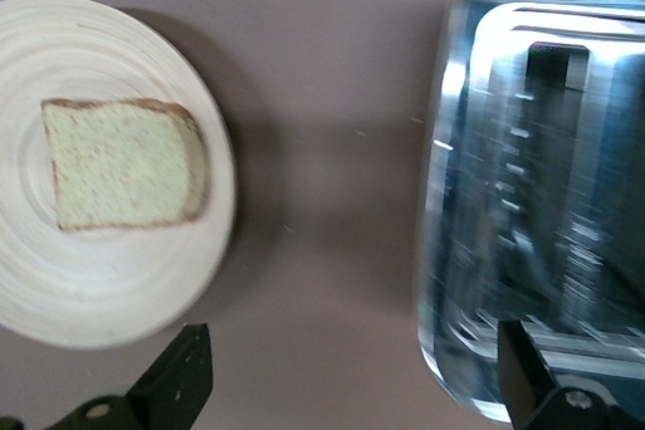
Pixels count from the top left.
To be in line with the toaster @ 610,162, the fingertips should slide 11.8 cm right.
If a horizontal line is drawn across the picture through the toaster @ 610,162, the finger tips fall below it.
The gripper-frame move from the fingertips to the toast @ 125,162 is 20.7 cm left, 2.3 cm up and 25.0 cm forward.
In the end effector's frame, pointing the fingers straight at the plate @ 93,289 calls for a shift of 25.5 cm left and 9.8 cm down.
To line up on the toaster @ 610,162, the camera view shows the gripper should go up.
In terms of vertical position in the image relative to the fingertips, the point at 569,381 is further down.
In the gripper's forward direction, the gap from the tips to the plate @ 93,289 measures 27.1 cm.
